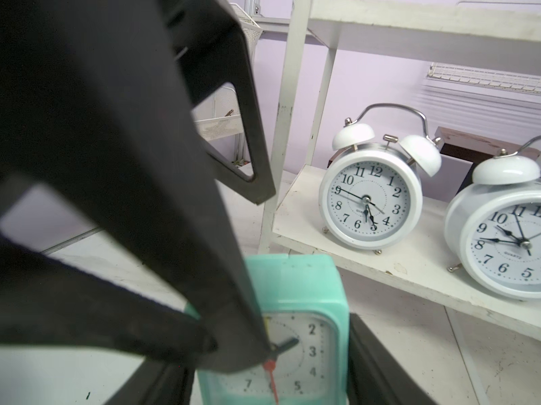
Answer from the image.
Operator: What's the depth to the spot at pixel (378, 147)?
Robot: 18.4 cm
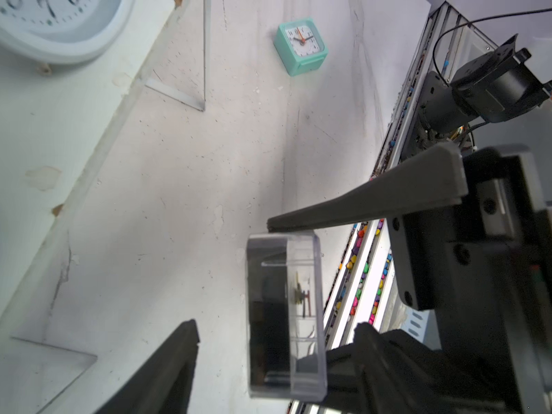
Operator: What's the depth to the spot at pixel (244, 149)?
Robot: 31.1 cm
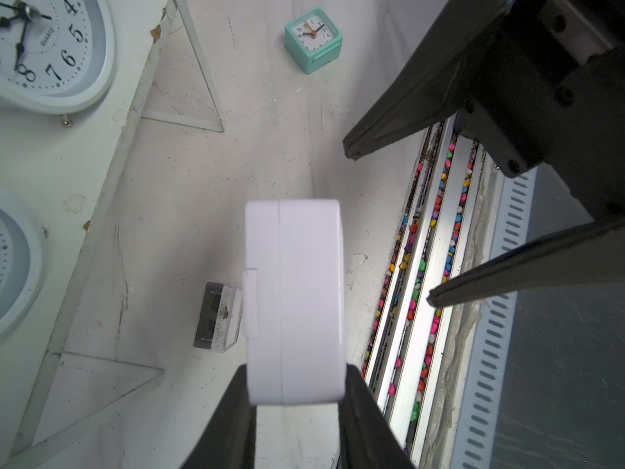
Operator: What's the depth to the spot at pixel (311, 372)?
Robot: 7.9 cm
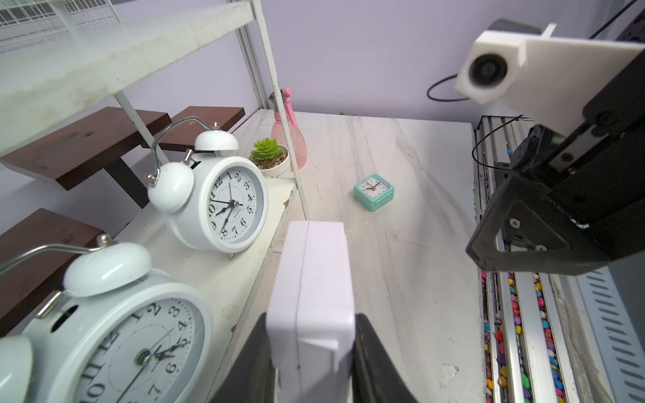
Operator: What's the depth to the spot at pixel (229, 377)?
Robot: 6.1 cm
